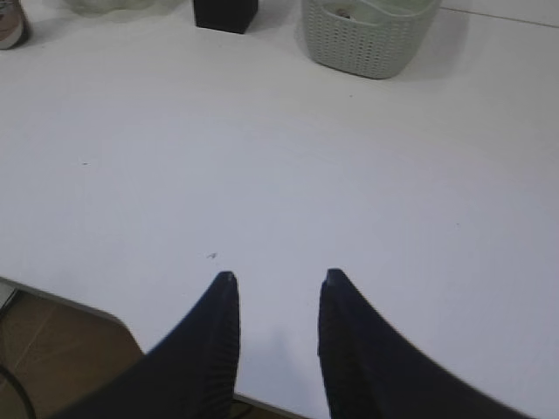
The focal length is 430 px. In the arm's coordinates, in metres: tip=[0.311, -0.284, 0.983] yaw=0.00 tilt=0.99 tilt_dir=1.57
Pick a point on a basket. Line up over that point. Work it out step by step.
Basket: at (369, 38)
Going straight down, the gripper lands at: (270, 392)
Offset right in the picture ≈ 0.112 m
Offset up in the picture ≈ 0.355 m
Picture right, in the arm's axes = (cos(yaw), sin(yaw)) = (cos(0.00), sin(0.00)) = (1.000, 0.000)
Picture up, in the arm's axes = (-sin(yaw), cos(yaw)) = (0.000, 1.000)
Move = offset right × picture right + offset up × picture up = 0.112 × (1.000, 0.000) + 0.355 × (0.000, 1.000) = (0.112, 0.355) m
New position = tip + move = (0.311, -0.284) + (0.112, 0.355) = (0.423, 0.071) m
Distance to move = √(0.112² + 0.355²) = 0.372 m
Already lined up (within 0.02 m)? 0.372 ≥ 0.02, so no
